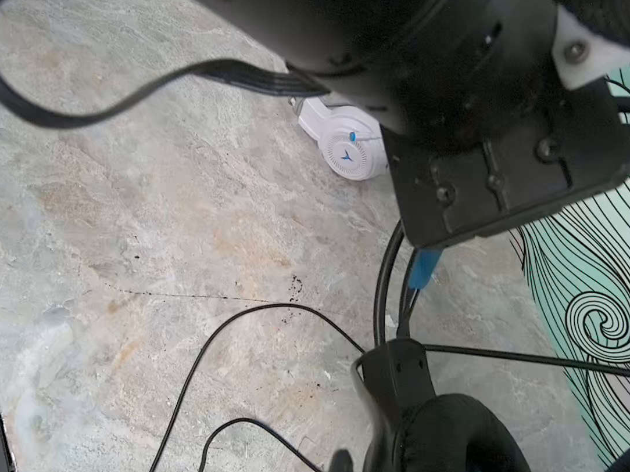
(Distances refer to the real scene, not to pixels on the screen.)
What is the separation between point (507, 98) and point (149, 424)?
411 mm

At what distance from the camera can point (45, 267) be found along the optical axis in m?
0.400

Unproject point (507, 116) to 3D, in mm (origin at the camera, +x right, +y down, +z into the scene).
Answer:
(54, -31, 105)

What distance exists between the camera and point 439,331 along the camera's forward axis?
0.557 m

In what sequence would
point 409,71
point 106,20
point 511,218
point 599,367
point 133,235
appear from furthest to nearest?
point 599,367, point 106,20, point 133,235, point 511,218, point 409,71

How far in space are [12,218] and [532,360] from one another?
0.691 metres

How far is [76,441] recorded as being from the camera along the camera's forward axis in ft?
1.205

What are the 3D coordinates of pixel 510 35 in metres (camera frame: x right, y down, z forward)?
(0.043, -0.041, 0.082)

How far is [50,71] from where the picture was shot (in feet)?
1.502

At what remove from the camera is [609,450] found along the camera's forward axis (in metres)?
0.608

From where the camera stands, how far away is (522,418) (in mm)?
570

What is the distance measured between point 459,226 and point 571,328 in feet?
2.201

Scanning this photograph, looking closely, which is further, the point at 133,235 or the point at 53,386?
the point at 133,235

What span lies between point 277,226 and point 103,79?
0.809ft

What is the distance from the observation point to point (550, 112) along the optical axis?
0.338ft

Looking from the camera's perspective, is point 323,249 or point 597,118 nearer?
point 597,118

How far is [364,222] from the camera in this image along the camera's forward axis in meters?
0.562

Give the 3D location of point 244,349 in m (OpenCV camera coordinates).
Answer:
(-0.075, 0.119, 0.445)

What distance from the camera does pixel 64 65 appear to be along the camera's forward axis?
1.525ft

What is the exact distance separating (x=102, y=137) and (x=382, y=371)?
402mm

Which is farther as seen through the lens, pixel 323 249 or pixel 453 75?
pixel 323 249

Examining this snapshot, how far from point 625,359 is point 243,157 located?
0.647 m

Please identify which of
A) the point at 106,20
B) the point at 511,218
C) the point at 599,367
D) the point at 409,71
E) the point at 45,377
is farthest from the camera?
the point at 599,367
